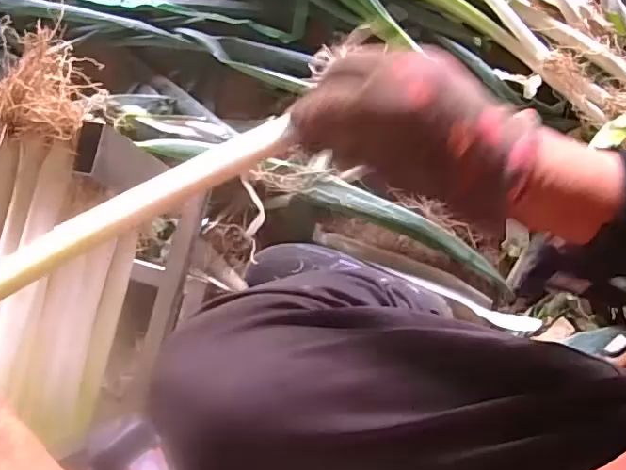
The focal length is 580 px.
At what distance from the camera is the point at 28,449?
8.45 inches

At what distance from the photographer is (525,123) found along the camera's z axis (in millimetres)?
287

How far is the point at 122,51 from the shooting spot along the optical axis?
0.75 metres

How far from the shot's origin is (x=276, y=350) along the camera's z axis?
0.27m

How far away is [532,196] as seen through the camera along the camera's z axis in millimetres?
276

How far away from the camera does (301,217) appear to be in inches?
27.39

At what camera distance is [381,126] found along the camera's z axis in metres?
0.26
